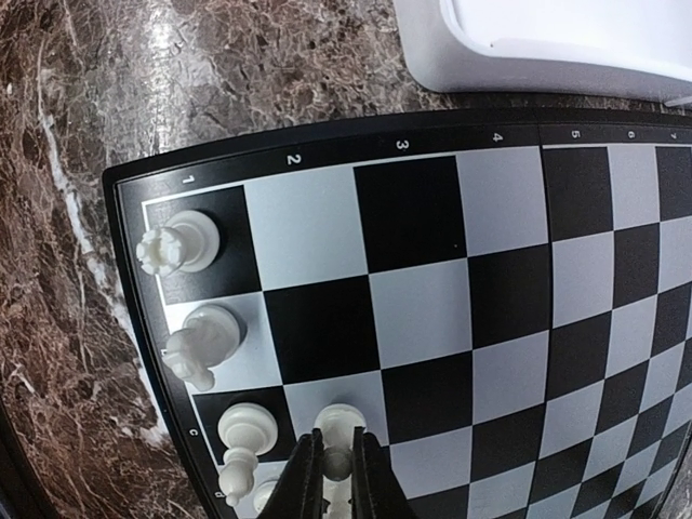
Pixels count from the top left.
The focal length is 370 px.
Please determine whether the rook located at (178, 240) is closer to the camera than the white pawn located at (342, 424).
Yes.

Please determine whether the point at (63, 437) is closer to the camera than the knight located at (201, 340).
No.

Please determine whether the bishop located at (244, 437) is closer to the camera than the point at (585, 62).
No.

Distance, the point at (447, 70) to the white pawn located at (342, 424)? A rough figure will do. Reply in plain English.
The direct distance between the point at (447, 70) and the white pawn located at (342, 424) works out to 11 cm.

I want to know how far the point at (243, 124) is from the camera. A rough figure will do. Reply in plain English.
The distance between the lens and the point at (243, 124) is 11 cm.

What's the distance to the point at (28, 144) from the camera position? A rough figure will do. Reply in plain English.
The point at (28, 144) appears at a camera distance of 11 cm.

